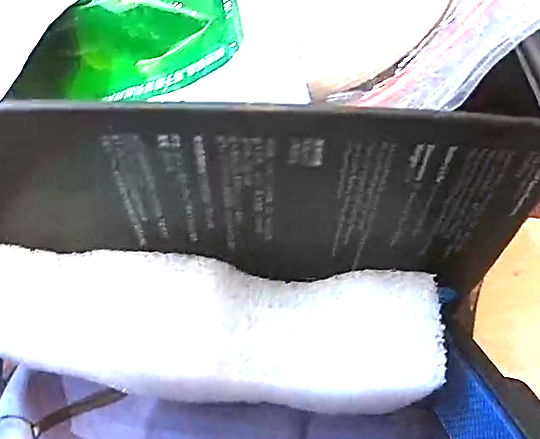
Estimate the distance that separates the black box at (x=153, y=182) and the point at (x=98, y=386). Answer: Just about 2.6 inches.
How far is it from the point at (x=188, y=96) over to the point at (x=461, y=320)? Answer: Roughly 3.5 inches.
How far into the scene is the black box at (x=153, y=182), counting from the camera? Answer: Somewhere near 3.1 inches.
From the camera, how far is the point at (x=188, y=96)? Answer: About 3.7 inches from the camera.
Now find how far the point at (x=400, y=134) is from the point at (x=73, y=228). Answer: Best guess: 2.4 inches.
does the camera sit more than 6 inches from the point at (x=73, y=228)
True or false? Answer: False.
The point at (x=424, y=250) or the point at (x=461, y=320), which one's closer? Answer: The point at (x=424, y=250) is closer to the camera.
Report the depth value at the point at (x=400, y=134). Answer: Roughly 2.7 inches from the viewpoint.
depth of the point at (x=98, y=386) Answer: Roughly 4.6 inches from the viewpoint.
